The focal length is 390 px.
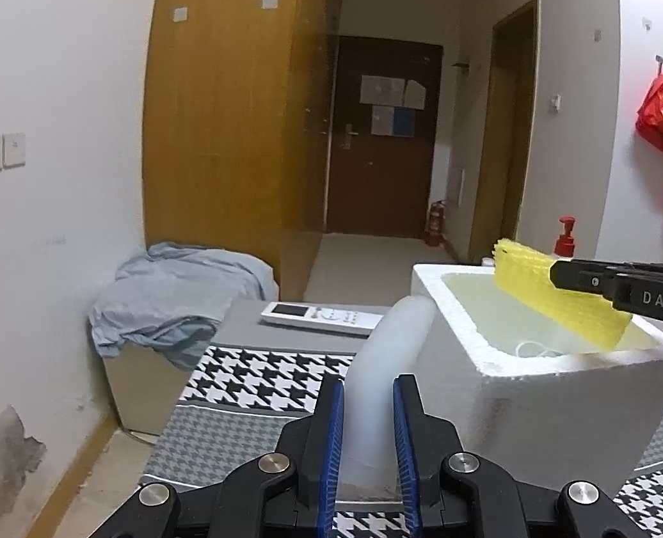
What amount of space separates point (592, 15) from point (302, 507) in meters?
2.013

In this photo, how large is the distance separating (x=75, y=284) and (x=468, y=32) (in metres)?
3.674

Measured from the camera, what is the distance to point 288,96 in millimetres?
1386

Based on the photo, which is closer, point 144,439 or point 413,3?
point 144,439

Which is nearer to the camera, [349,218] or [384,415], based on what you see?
[384,415]

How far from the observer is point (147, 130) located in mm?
1395

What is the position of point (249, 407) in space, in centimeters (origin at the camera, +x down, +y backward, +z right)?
(14.4, -38.9, -8.7)

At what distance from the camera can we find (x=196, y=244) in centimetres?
154.6

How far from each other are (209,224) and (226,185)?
17.2cm

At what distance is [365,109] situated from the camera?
3.693 m

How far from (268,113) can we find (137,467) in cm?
132.5

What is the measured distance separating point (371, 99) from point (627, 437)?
390.3cm

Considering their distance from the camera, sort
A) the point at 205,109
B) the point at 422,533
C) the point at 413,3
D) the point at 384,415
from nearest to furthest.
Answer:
the point at 422,533 → the point at 384,415 → the point at 205,109 → the point at 413,3

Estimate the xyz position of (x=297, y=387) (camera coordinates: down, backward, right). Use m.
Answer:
(0.132, -0.429, -0.039)

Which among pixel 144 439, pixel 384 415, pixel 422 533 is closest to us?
pixel 422 533

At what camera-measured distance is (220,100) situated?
135.0cm

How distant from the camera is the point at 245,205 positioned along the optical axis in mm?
1481

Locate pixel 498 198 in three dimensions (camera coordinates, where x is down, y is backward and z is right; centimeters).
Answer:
(-54.3, -275.8, 124.8)

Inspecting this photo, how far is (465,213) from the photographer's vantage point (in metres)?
3.171

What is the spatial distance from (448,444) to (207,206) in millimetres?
1525

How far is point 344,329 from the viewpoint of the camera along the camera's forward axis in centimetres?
54.5

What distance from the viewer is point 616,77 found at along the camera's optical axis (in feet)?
3.698

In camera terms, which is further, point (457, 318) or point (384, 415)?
point (457, 318)
